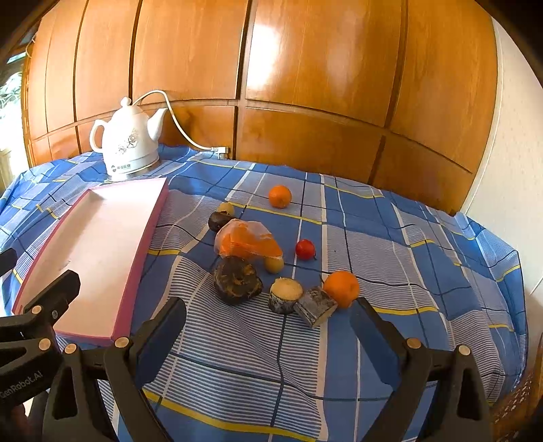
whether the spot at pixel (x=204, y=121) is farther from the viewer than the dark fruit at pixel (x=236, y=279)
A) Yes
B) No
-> A)
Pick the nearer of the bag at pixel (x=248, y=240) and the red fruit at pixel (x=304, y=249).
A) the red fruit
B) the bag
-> B)
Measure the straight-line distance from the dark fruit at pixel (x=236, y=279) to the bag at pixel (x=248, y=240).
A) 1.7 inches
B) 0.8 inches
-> A)
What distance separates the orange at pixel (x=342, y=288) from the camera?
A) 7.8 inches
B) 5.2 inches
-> A)
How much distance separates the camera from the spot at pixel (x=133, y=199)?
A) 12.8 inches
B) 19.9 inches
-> A)
